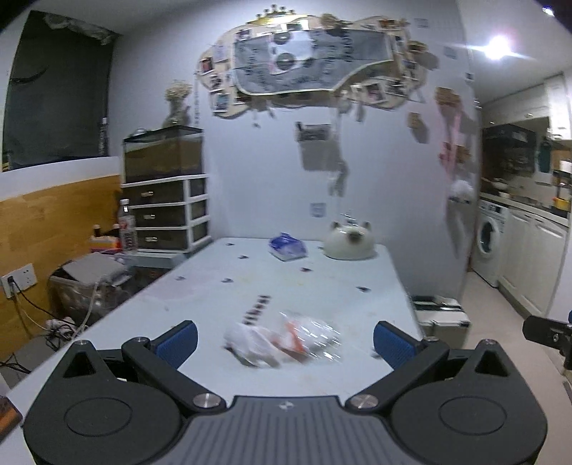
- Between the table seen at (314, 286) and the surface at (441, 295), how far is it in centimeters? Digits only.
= 69.2
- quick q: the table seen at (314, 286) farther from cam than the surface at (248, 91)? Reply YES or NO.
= NO
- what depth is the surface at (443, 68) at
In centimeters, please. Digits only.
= 70.3
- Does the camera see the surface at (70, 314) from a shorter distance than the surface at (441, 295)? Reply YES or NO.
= YES
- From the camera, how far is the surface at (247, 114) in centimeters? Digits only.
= 95.4
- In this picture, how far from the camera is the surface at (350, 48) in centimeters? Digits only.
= 75.8
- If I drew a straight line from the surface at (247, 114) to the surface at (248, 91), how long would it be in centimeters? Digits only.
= 10.2
